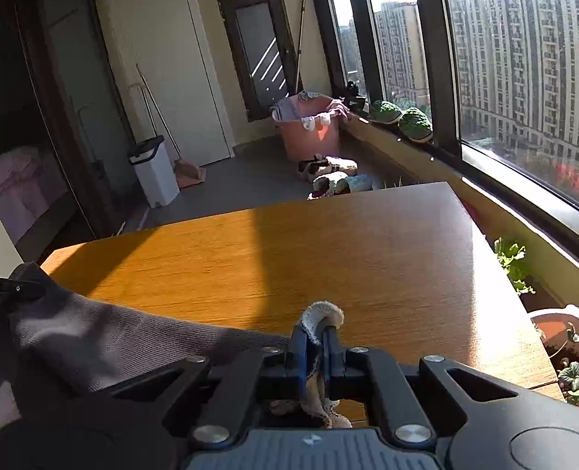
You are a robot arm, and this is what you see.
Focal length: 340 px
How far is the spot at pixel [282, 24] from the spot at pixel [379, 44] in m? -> 0.92 m
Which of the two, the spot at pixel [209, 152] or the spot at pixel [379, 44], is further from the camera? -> the spot at pixel [209, 152]
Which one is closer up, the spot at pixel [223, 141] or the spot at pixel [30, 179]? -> the spot at pixel [30, 179]
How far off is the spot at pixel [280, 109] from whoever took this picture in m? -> 2.20 m
